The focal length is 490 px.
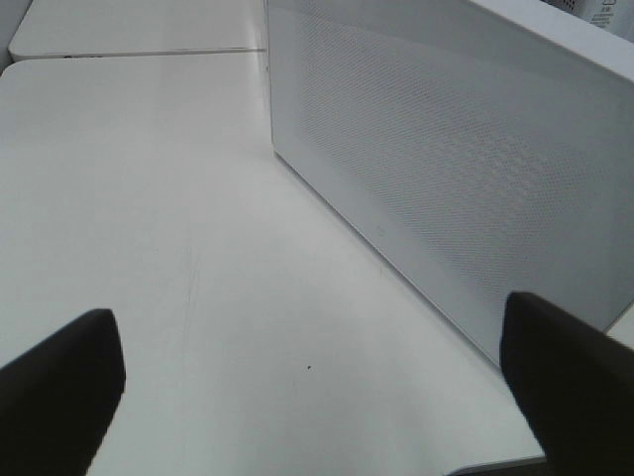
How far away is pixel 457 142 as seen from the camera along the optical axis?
12.51 inches

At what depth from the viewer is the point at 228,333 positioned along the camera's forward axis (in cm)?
40.7

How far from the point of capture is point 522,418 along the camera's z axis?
367 millimetres

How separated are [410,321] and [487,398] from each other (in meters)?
0.082

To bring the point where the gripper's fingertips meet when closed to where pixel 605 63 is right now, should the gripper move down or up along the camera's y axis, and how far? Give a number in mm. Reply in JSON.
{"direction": "up", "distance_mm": 101}

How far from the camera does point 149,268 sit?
45.0 cm

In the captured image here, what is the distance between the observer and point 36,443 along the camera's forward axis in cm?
8.6

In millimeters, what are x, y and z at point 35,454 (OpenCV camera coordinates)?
(-49, 41, 86)

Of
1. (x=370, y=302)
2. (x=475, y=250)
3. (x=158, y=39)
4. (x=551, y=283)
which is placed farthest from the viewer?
(x=158, y=39)

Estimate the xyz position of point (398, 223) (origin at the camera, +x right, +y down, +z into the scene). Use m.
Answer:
(0.071, 0.006, 0.416)

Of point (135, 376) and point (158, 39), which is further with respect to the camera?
point (158, 39)

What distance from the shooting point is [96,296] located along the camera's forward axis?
1.404 ft

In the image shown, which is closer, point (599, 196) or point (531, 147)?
point (599, 196)

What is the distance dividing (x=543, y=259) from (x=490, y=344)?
0.113 m

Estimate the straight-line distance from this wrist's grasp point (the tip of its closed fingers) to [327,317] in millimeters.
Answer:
303

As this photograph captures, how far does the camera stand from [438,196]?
35.6 cm

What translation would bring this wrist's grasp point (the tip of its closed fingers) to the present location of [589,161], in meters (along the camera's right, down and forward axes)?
(0.138, -0.060, 0.128)

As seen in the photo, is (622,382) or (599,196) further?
(599,196)

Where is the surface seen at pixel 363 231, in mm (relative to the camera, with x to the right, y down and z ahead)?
(47, 15, 476)

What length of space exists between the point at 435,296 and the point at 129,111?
1.409ft

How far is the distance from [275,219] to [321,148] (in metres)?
0.087

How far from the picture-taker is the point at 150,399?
1.210 ft

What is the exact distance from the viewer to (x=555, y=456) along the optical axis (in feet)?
0.333

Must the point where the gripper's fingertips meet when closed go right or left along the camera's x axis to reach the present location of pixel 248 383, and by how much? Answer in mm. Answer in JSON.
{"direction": "left", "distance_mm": 52}

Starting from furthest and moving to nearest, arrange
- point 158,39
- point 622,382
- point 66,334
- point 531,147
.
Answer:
1. point 158,39
2. point 531,147
3. point 66,334
4. point 622,382

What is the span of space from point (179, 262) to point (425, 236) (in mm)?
225

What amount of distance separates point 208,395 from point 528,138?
28.5 centimetres
